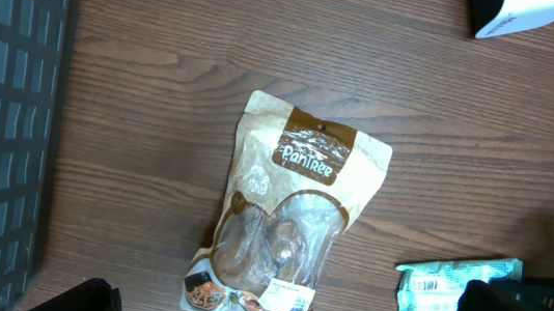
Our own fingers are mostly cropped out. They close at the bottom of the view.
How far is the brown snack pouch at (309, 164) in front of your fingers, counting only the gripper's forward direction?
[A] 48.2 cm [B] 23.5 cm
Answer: [B]
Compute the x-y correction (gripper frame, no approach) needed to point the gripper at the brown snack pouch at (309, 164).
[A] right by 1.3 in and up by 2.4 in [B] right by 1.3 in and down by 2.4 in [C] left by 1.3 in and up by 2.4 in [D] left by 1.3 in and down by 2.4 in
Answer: [B]
